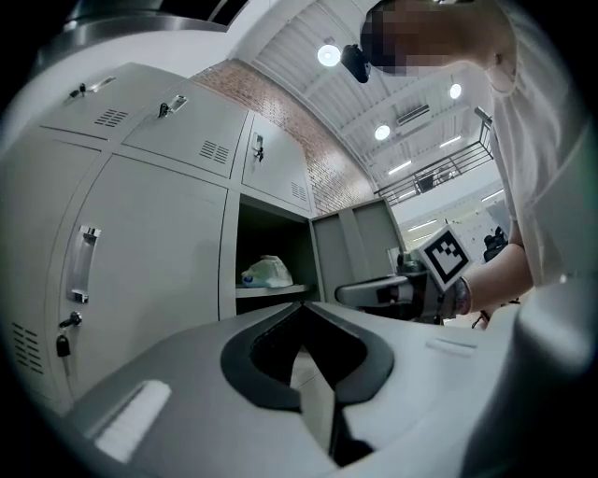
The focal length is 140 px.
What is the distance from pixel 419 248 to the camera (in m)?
0.142

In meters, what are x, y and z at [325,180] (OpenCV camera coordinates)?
(0.354, -0.764, 1.807)

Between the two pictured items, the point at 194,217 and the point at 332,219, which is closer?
the point at 194,217

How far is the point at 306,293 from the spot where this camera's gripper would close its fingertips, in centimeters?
35.0

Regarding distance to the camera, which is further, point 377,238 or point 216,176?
point 377,238

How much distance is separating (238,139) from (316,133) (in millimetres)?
2744

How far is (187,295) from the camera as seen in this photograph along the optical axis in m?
0.172

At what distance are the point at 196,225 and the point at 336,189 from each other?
202.2 cm

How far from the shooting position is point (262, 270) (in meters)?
0.372

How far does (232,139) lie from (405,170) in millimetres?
6623

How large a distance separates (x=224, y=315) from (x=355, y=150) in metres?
5.793

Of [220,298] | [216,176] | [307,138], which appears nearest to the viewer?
[220,298]

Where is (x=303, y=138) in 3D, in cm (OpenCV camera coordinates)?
(5.7, -145.4, 182.9)

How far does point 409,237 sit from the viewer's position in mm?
4575

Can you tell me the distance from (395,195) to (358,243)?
17.710 feet

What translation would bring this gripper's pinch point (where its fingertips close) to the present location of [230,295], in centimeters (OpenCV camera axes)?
(-12.8, 4.8, 11.1)

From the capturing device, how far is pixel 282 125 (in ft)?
5.050

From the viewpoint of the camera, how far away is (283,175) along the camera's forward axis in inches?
18.08

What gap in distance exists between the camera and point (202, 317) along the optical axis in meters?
0.175

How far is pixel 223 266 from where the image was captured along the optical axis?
0.758ft

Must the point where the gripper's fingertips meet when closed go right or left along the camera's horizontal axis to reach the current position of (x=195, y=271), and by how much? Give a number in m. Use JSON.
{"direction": "left", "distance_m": 0.174}

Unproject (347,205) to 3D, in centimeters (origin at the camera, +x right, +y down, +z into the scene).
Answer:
(73.2, -48.1, 207.1)

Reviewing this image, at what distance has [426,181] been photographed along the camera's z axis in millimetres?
3461

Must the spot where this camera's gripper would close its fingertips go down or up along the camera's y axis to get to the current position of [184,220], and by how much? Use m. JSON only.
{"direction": "up", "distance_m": 0.082}

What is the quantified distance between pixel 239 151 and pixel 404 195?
556.7cm

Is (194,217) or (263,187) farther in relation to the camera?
(263,187)

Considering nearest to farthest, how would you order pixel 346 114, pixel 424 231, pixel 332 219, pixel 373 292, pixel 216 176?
pixel 373 292 → pixel 216 176 → pixel 332 219 → pixel 346 114 → pixel 424 231
